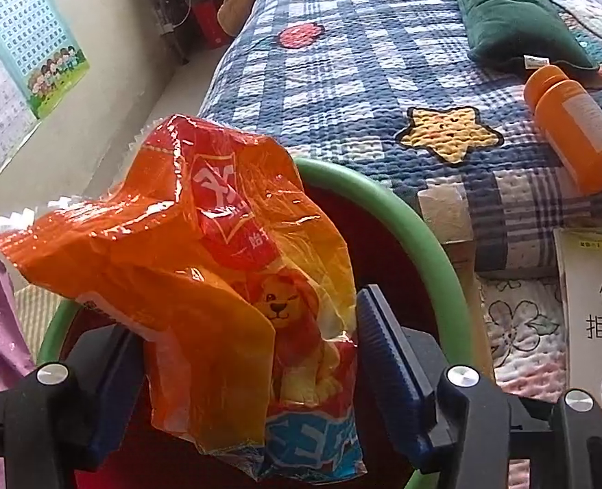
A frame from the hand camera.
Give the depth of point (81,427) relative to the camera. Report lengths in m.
I'd say 0.066 m.
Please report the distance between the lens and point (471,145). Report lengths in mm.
345 mm, roughly.
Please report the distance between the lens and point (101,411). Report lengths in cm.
7.1 cm from the camera.
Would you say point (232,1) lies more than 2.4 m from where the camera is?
No
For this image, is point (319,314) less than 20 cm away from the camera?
Yes
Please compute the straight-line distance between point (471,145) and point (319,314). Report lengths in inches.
It's about 11.5 in.
